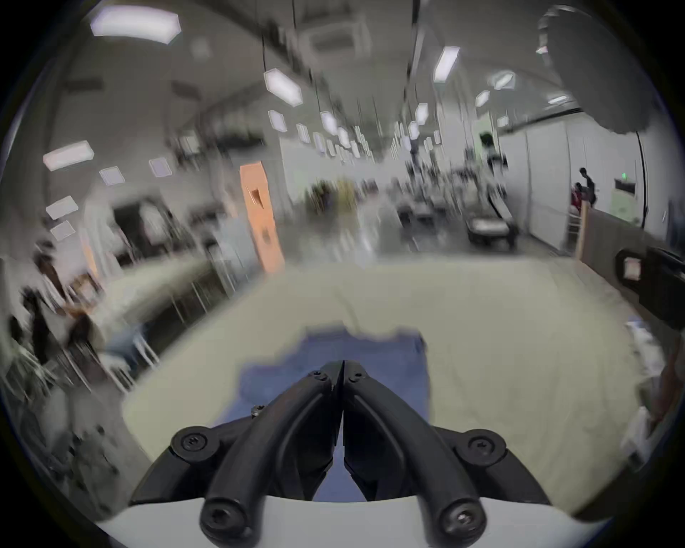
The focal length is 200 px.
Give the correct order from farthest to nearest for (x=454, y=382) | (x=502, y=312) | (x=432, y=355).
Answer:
(x=502, y=312) > (x=432, y=355) > (x=454, y=382)

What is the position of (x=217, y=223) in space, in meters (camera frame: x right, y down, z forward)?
(-1.511, -0.626, 2.094)

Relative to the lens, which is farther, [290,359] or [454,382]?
[290,359]

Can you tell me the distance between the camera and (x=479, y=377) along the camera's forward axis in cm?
33.4

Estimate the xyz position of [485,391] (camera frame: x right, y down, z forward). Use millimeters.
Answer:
(293, 239, 302)

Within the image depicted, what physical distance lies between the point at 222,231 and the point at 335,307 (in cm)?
214.8

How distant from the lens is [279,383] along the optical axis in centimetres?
41.1

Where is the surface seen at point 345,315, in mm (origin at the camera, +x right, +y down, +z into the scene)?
(10, 124, 605)

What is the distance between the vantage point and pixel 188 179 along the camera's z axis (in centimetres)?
521.1

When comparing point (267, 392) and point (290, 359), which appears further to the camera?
point (290, 359)

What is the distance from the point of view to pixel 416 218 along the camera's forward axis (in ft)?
11.865

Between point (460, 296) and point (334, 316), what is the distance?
1.389 feet

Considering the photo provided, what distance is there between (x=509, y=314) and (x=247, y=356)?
0.774 metres

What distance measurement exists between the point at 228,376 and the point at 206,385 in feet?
0.260

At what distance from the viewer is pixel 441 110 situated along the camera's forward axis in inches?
157.63

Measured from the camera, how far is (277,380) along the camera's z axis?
1.373ft

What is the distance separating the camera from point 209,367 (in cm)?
46.5

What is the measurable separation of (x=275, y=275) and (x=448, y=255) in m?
1.797

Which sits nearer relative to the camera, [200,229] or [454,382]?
[454,382]

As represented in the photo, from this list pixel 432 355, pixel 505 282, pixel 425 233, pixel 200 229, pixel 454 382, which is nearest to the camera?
pixel 454 382

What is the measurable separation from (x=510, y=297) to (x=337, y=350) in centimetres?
60.1

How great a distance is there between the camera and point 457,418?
272 millimetres

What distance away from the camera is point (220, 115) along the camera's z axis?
16.426 feet
